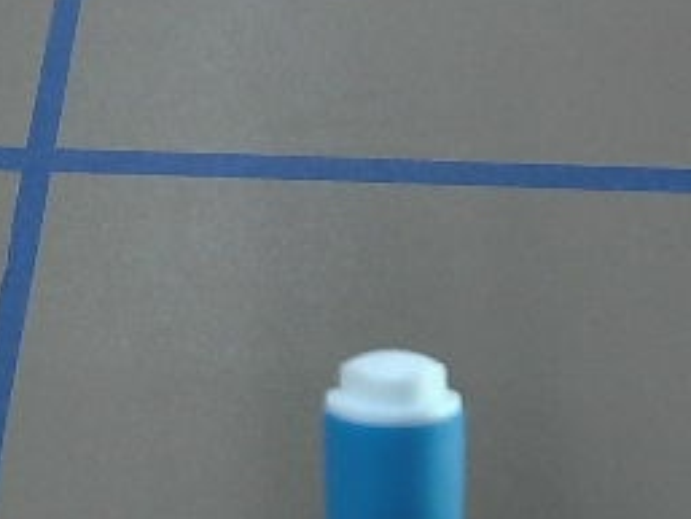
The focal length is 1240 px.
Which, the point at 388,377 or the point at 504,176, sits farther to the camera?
the point at 504,176

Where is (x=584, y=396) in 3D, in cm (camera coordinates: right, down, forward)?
(7.4, 4.3, 38.9)

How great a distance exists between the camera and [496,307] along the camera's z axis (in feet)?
1.32

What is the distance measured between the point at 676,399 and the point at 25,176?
0.23 m

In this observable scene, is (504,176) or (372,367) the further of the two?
(504,176)

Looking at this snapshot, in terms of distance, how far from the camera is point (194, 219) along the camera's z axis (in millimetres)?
416

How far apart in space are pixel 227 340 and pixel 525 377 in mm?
94

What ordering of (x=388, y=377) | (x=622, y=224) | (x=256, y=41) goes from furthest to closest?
(x=256, y=41) → (x=622, y=224) → (x=388, y=377)

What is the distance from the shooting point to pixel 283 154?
43.2 cm

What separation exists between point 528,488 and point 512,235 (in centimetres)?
9.0

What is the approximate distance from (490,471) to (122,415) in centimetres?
11.3

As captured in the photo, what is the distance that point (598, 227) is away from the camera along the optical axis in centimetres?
42.2

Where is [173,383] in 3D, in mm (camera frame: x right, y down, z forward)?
(-53, 38, 383)

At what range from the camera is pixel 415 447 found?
162mm

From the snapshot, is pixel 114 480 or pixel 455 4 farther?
pixel 455 4

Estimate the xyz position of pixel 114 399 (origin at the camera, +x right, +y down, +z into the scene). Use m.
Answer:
(-0.071, 0.043, 0.379)

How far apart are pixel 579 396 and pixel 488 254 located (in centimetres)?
5.7

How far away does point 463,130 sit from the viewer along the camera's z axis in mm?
441

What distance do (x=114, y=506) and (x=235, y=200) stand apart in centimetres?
11.4

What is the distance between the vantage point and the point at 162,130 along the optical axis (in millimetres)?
435

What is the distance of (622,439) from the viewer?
382 millimetres

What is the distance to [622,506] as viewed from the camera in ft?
1.21

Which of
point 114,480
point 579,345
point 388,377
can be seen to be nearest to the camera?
point 388,377
